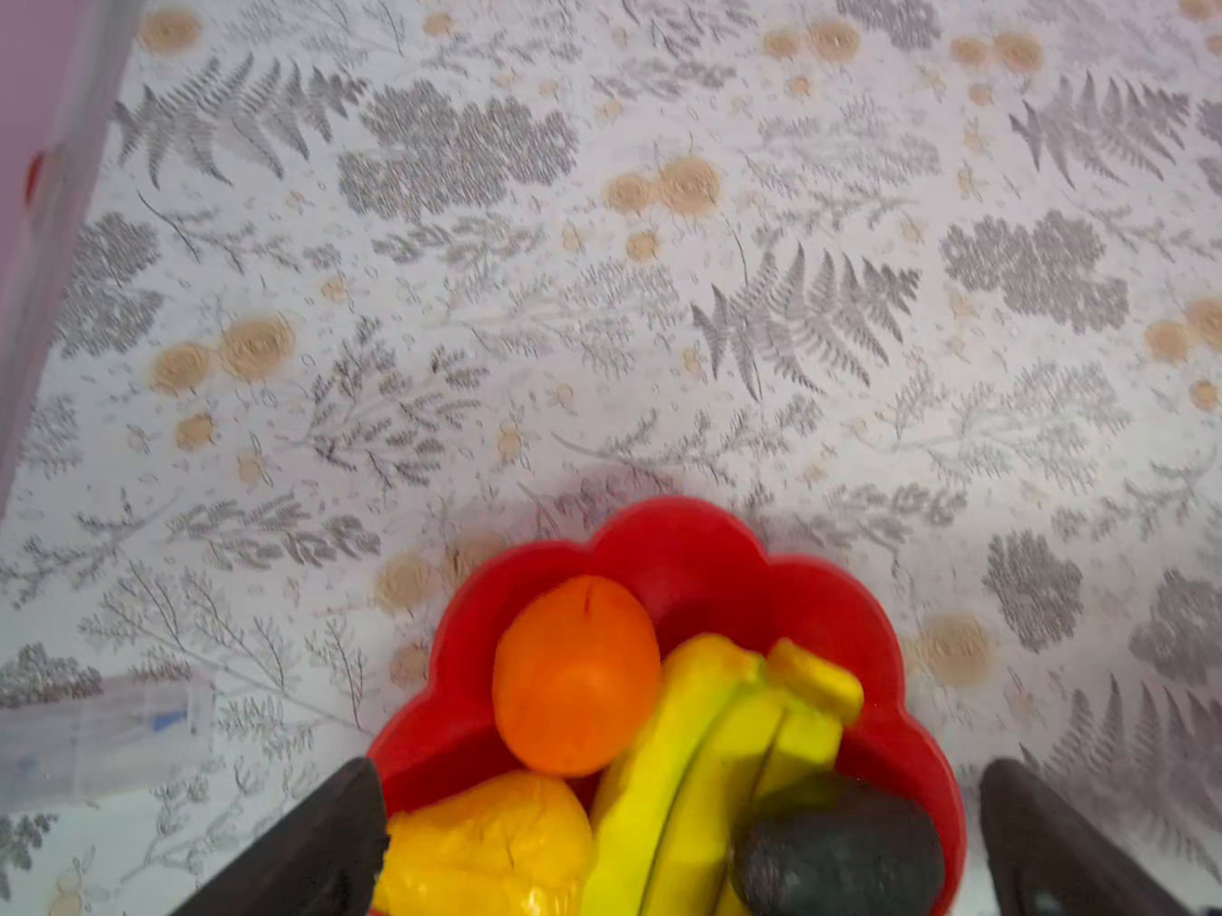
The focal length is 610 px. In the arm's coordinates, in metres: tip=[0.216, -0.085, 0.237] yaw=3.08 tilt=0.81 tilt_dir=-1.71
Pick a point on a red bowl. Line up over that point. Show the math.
Red bowl: at (684, 555)
Spot straight below the gripper: (652, 710)
Gap right in the picture ≈ 0.016 m
Gap up in the picture ≈ 0.066 m
Picture right, in the arm's axes = (cos(yaw), sin(yaw)) = (cos(3.08), sin(3.08)) = (-0.998, 0.062)
Picture up, in the arm's axes = (-sin(yaw), cos(yaw)) = (-0.062, -0.998)
Move = gap right * picture right + gap up * picture up = 0.016 * (-0.998, 0.062) + 0.066 * (-0.062, -0.998) = (-0.020, -0.065) m
New position = tip + move = (0.216, -0.085) + (-0.020, -0.065) = (0.196, -0.150) m
Length of the move = sqrt((-0.020)^2 + (-0.065)^2) = 0.068 m
Lined up before the move (within 0.02 m)? 0.068 >= 0.02, so no
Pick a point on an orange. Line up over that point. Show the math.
Orange: at (575, 660)
Spot straight below the gripper: (652, 710)
Gap right in the picture ≈ -0.032 m
Gap up in the picture ≈ 0.020 m
Picture right, in the arm's axes = (cos(yaw), sin(yaw)) = (cos(3.08), sin(3.08)) = (-0.998, 0.062)
Picture up, in the arm's axes = (-sin(yaw), cos(yaw)) = (-0.062, -0.998)
Move = gap right * picture right + gap up * picture up = -0.032 * (-0.998, 0.062) + 0.020 * (-0.062, -0.998) = (0.031, -0.022) m
New position = tip + move = (0.216, -0.085) + (0.031, -0.022) = (0.247, -0.107) m
Length of the move = sqrt(0.031^2 + (-0.022)^2) = 0.038 m
Lined up before the move (within 0.02 m)? 0.038 >= 0.02, so no
